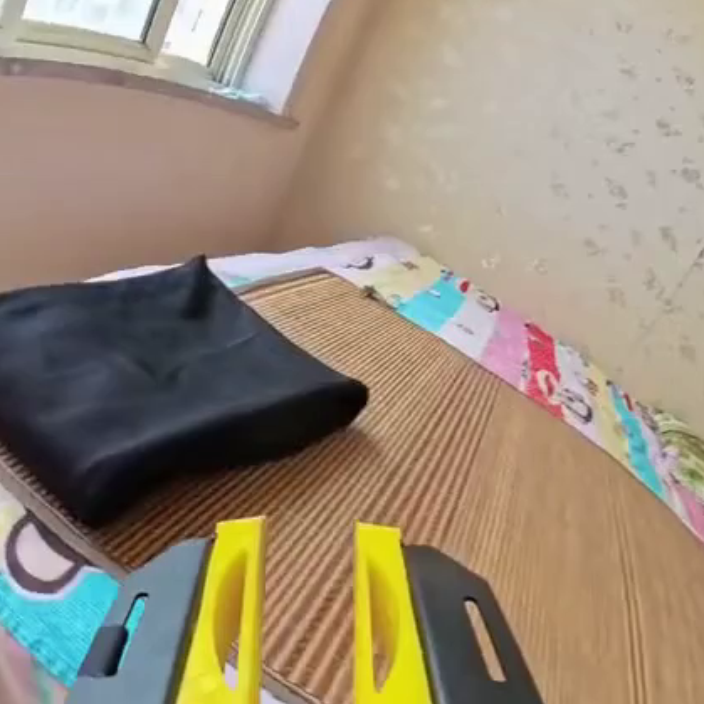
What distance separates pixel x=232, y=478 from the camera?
About 429 mm.
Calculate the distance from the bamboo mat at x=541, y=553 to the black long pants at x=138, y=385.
About 515 mm.
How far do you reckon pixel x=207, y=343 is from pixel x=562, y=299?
About 1615 mm.
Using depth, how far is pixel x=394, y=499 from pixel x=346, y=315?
About 519 mm.
